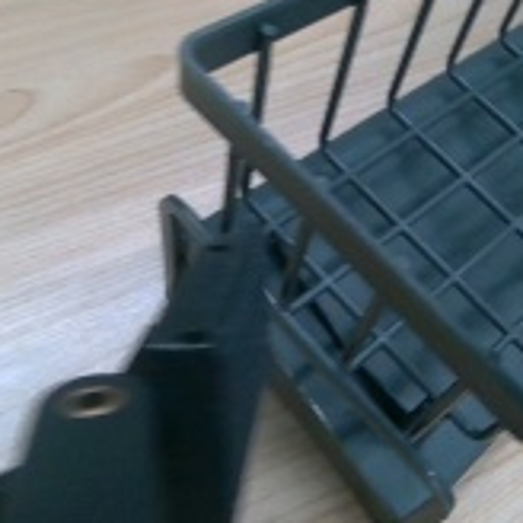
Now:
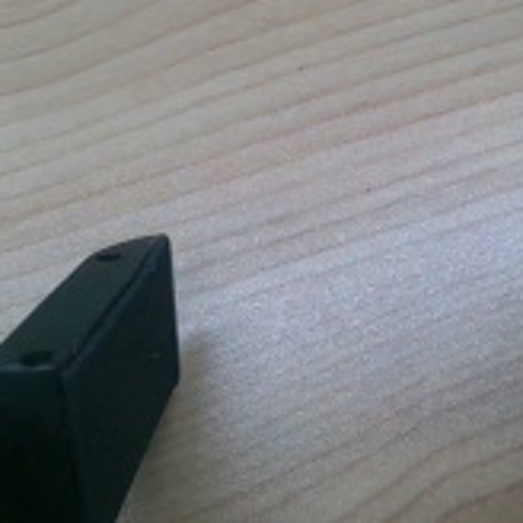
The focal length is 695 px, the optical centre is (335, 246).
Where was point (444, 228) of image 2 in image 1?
out of view
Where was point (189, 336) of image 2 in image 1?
out of view
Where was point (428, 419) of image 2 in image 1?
out of view
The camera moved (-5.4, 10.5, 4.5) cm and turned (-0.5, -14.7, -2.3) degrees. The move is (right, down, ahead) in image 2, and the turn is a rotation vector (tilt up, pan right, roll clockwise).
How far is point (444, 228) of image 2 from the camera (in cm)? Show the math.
Same point in image 1: out of view, so can't triangulate
Depth ≈ 12.2 cm
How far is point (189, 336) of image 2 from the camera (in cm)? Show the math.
Same point in image 1: out of view, so can't triangulate
Depth ≈ 11.2 cm
